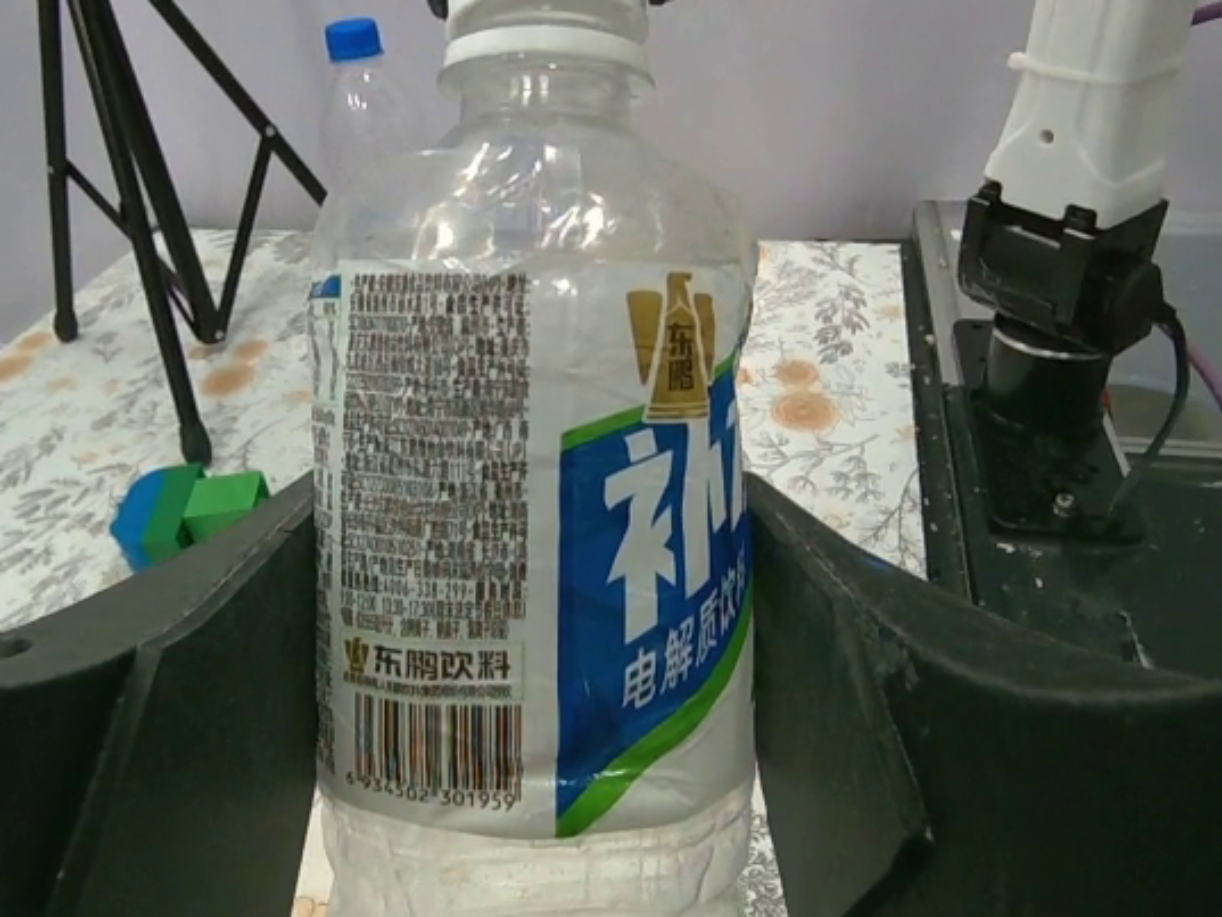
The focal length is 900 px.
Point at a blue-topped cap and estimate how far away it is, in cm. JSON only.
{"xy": [351, 39], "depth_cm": 49.8}
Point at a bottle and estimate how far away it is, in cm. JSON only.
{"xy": [529, 319], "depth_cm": 10.3}
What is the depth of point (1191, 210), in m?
0.695
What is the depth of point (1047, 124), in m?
0.403
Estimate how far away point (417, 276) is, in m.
0.106
